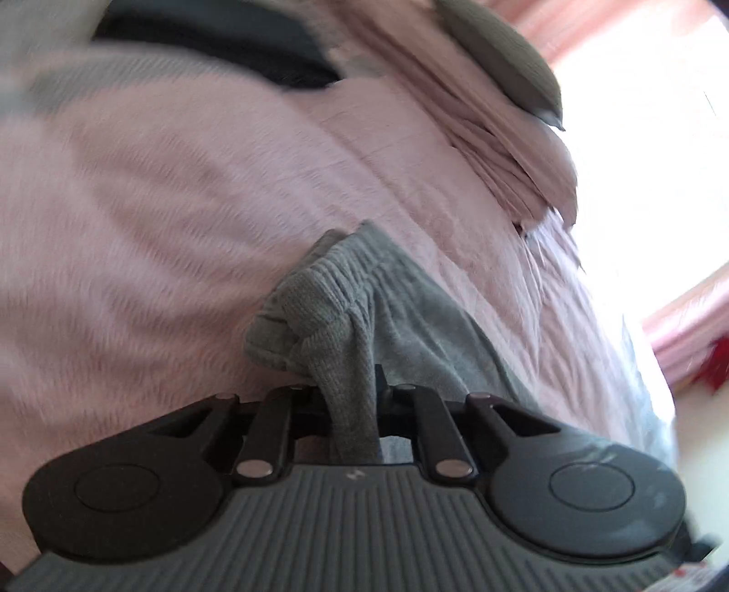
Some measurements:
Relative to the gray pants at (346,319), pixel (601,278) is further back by eight hundred nineteen millimetres.
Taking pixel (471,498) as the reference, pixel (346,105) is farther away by three hundred sixty-seven millimetres.
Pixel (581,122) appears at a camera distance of one thousand two hundred eighty millimetres.
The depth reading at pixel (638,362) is eight hundred sixty-seven millimetres.
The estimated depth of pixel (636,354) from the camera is eight hundred eighty-two millimetres.
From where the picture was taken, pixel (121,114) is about one hundred seventy-four millimetres away.
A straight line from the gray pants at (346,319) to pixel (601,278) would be one thousand one hundred ninety millimetres long.
